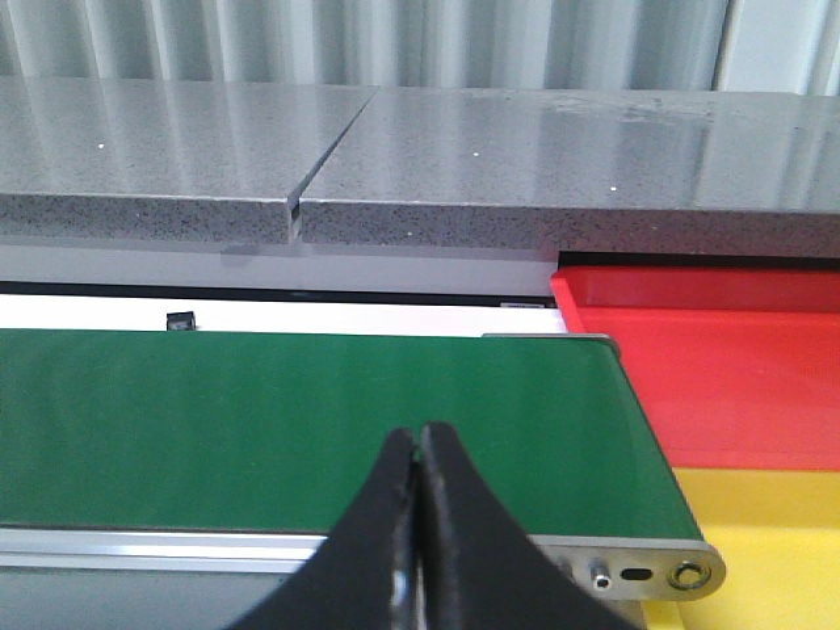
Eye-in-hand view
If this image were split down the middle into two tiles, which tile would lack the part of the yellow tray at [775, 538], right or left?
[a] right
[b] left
[b]
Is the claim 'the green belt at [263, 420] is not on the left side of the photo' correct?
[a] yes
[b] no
[b]
